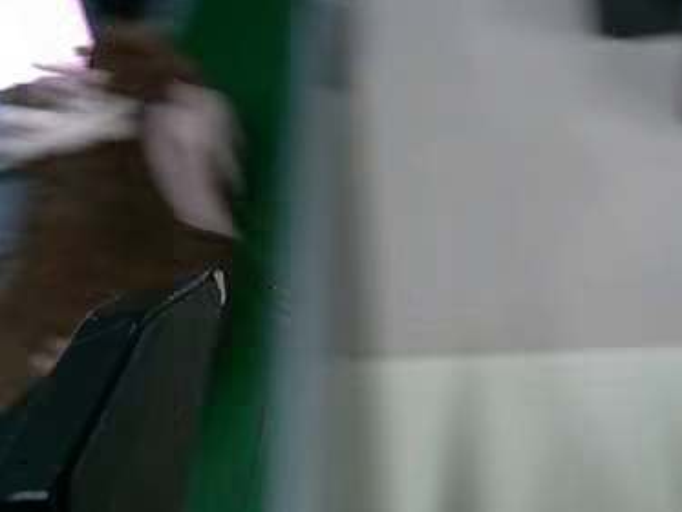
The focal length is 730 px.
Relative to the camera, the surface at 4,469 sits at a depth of 2.5 inches.
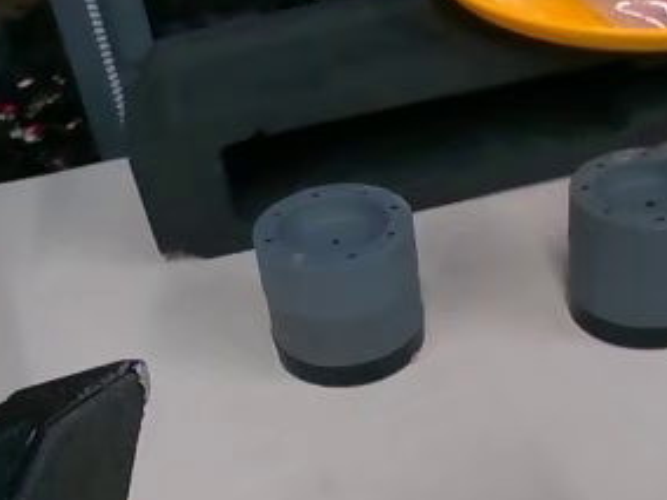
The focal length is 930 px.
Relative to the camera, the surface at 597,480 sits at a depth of 12.3 inches.
